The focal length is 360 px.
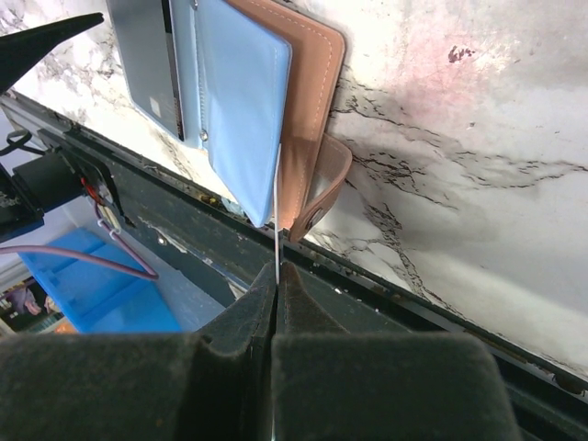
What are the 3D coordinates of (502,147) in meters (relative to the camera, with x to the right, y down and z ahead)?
(0.062, -0.023, 0.108)

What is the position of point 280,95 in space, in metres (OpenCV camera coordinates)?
(-0.006, -0.046, 0.129)

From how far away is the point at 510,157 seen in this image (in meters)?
0.108

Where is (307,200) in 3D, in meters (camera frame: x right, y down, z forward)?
(0.005, -0.011, 0.179)

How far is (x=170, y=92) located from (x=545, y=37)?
169 mm

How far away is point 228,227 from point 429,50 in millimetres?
197

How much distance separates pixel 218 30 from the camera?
0.483ft

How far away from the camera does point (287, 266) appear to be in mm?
134

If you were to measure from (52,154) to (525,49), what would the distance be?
50.2cm

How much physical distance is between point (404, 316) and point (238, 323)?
0.426 ft

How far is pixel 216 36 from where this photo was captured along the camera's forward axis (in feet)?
0.492

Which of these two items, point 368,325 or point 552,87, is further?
point 368,325

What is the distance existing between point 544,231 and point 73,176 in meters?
0.489

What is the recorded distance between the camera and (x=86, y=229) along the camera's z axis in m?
0.676

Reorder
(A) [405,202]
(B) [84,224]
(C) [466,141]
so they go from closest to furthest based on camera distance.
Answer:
(C) [466,141] → (A) [405,202] → (B) [84,224]

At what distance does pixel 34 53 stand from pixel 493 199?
0.673 feet

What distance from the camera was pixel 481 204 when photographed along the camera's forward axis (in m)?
0.122

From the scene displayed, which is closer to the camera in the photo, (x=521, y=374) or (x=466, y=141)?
(x=466, y=141)

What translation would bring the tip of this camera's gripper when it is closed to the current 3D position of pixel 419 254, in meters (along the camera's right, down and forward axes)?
(0.059, -0.006, 0.005)

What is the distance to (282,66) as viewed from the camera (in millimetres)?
122

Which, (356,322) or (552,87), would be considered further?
(356,322)

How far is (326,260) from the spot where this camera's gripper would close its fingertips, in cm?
7.8

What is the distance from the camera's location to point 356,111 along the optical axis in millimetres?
136

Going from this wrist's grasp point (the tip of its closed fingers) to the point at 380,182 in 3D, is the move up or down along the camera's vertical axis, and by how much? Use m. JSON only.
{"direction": "up", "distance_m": 0.036}

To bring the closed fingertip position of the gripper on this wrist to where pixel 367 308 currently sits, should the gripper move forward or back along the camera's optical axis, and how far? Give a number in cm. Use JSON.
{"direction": "forward", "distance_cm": 5.6}

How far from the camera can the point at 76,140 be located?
0.425 metres

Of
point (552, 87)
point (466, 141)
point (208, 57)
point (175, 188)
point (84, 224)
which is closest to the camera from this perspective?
point (552, 87)
